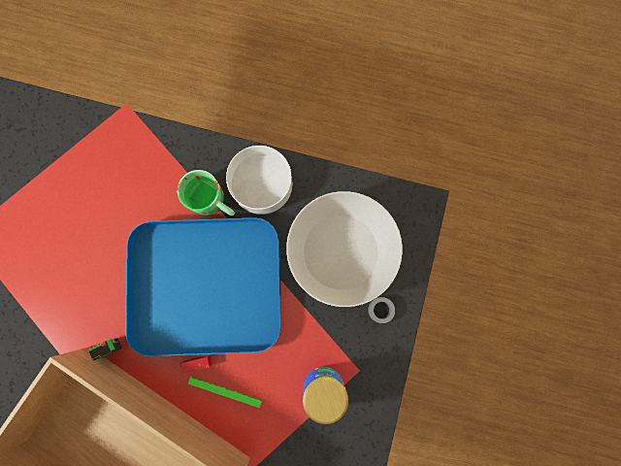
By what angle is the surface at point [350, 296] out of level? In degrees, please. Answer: 67 deg
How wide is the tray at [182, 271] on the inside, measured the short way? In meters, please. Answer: 0.241 meters
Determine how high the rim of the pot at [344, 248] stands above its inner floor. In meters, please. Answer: 0.087 meters
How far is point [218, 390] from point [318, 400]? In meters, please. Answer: 0.210 meters
